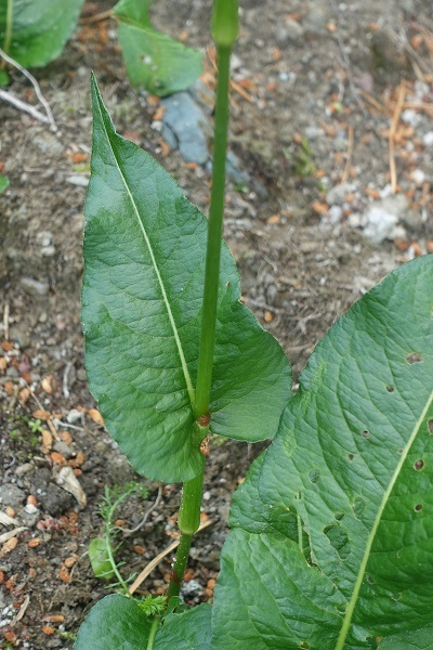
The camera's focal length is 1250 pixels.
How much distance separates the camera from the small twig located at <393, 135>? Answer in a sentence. It's about 63.6 centimetres away.
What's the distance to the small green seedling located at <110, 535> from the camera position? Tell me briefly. About 45.9 centimetres from the camera.
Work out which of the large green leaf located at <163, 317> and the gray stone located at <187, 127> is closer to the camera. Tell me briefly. Looks like the large green leaf.
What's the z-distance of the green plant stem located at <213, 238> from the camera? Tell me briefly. Estimated at 34.7 centimetres.
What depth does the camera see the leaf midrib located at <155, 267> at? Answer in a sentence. Its depth is about 41.7 centimetres.
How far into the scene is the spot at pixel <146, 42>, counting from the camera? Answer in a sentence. That's 56.3 centimetres.
